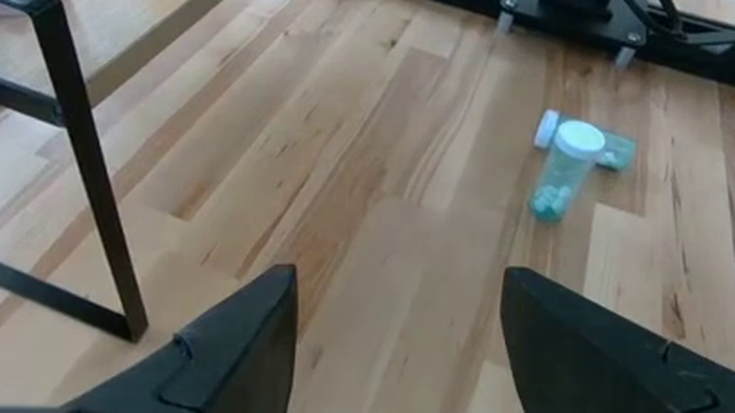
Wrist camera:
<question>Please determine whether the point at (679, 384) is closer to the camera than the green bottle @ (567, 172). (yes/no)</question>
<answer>yes</answer>
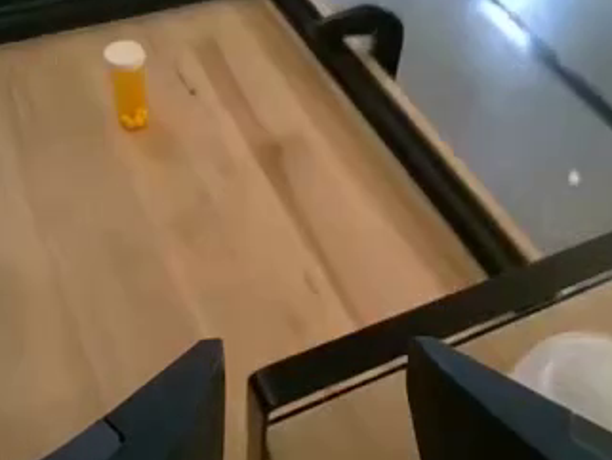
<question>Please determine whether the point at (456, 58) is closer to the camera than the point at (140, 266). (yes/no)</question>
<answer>no</answer>
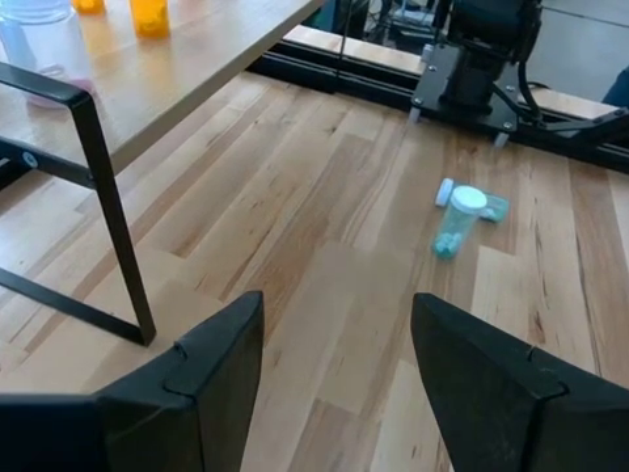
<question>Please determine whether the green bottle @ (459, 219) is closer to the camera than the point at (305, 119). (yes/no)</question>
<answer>yes</answer>
